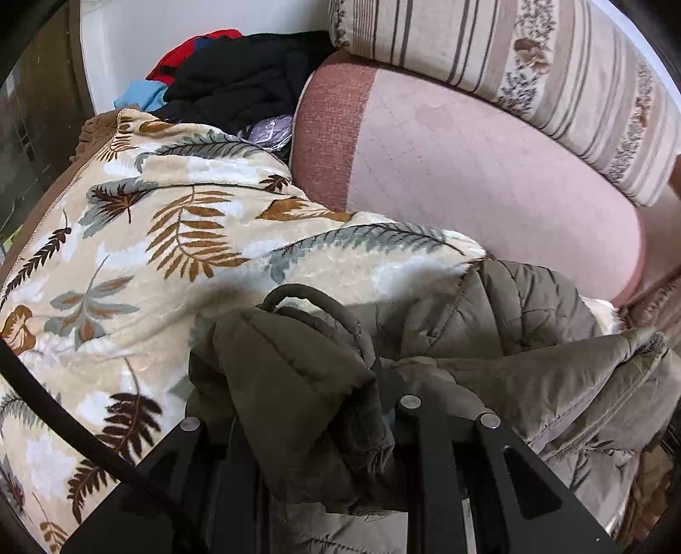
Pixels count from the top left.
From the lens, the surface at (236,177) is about 0.32 m away.
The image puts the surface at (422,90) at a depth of 0.26 m.
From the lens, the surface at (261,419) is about 0.07 m away.
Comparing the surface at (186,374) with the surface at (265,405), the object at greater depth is the surface at (186,374).
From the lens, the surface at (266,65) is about 0.32 m away.
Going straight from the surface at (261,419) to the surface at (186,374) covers 0.19 m.
